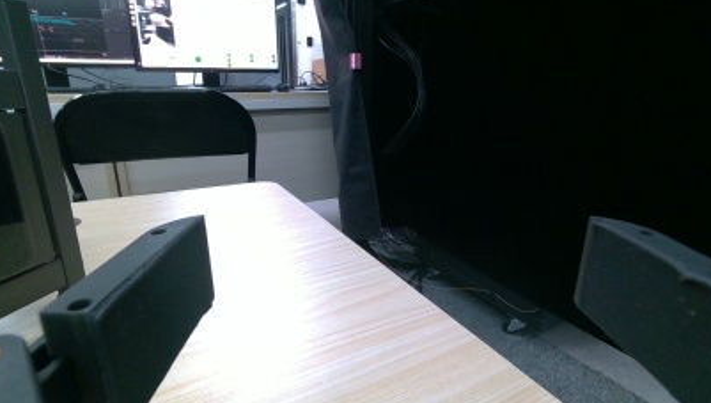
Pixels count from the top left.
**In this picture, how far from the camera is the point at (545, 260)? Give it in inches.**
39.8 in

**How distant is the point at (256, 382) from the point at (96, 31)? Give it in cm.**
163.9 cm

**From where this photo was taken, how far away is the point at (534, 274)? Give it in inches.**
41.2 in

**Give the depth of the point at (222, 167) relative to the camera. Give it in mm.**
1425 mm

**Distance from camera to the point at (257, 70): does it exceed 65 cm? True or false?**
true

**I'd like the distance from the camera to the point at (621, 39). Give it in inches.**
30.8 in

